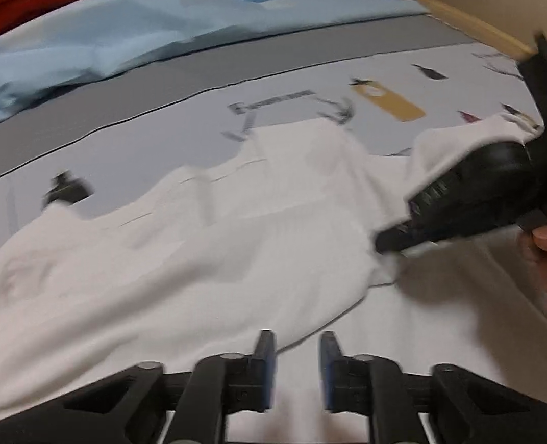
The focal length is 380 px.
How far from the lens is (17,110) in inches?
19.62

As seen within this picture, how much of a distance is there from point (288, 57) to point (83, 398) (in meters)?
0.634

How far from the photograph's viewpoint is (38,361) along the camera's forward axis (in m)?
0.246

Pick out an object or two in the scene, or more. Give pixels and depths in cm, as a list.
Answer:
- light blue sheet (116, 40): 56.1 cm
- white long-sleeved garment (188, 254): 32.2 cm

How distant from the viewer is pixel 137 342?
0.871 feet

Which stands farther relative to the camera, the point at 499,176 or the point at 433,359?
the point at 433,359

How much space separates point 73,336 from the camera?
0.263 m

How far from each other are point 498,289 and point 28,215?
48.1 cm

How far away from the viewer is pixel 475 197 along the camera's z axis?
0.191 meters

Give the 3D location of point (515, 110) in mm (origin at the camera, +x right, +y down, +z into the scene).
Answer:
(431, -210, 565)

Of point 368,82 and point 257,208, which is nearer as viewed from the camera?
point 257,208

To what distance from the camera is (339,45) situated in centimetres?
67.4

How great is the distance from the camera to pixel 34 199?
0.367 metres

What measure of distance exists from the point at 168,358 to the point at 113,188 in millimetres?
204

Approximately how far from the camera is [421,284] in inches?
12.11

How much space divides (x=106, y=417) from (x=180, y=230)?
28.4cm

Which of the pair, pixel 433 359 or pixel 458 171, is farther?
pixel 433 359

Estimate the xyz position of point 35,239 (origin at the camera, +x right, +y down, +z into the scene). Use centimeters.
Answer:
(-23.9, 1.4, 32.7)
